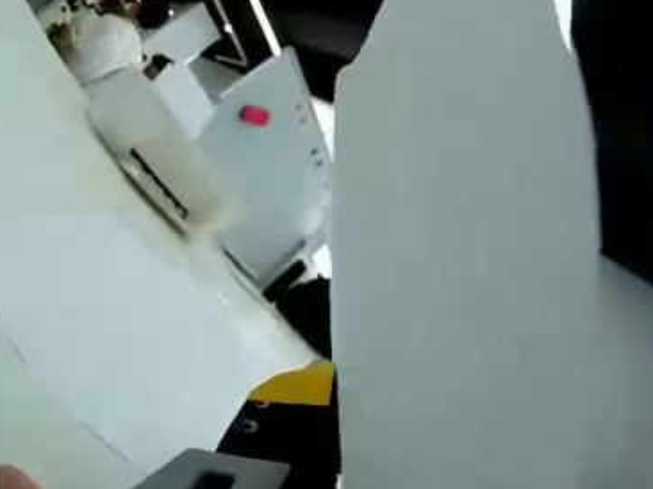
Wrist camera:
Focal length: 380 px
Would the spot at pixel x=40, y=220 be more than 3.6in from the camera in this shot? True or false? true
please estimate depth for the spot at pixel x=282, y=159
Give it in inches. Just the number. 55.5
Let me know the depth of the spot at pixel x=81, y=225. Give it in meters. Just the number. 0.260
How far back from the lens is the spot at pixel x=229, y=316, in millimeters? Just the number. 562
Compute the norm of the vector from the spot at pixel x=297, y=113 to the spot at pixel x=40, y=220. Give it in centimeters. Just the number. 122.5
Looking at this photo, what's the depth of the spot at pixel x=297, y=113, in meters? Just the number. 1.320
